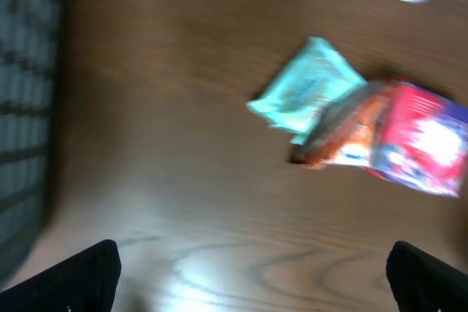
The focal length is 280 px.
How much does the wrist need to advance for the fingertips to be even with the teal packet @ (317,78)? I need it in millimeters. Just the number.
290
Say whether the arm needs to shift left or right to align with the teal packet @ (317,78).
right
